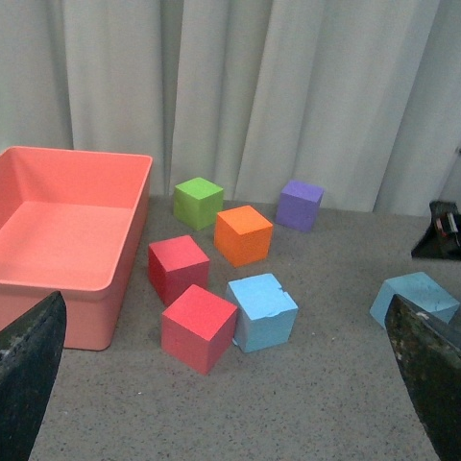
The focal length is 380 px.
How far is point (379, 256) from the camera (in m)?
0.608
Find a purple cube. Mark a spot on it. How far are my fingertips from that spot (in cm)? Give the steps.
Where the fingertips would meet: pixel (226, 305), depth ≈ 10.2 cm
Purple cube: pixel (300, 197), depth ≈ 62.9 cm
Ahead = object depth - fingertip depth = 62.9 - 10.2 = 52.7 cm
Right of the fingertips ≈ 17.4 cm
Down from the fingertips ≈ -8.2 cm
Straight-line distance = sqrt(ahead^2 + right^2 + down^2) = sqrt(52.7^2 + 17.4^2 + (-8.2)^2) = 56.1 cm
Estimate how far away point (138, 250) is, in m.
0.584
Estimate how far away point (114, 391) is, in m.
0.384
